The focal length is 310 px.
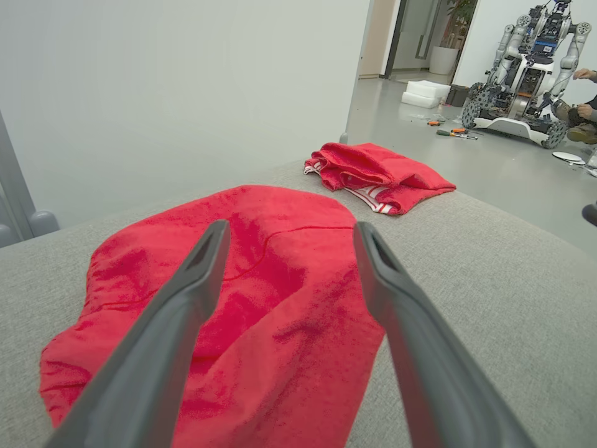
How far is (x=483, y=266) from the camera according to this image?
14.40 inches

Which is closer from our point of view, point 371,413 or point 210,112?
point 371,413

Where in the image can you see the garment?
(257, 293)

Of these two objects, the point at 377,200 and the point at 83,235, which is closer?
the point at 83,235

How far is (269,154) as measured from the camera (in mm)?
903

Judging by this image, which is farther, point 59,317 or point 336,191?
point 336,191

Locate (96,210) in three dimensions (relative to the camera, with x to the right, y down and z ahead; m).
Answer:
(-0.426, -0.029, 0.612)

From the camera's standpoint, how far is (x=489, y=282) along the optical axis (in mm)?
341

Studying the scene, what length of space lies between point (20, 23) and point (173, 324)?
1.983 feet

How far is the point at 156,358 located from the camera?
0.062 meters

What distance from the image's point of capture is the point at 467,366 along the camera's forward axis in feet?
0.202

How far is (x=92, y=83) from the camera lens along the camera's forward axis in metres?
0.504

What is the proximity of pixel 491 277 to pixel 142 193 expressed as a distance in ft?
2.187

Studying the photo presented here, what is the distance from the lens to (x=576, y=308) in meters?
0.328

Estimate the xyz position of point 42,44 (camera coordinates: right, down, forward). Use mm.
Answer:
(-403, -284, 432)

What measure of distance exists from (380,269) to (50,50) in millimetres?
623

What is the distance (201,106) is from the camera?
675 millimetres

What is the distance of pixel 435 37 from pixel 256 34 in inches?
171.25
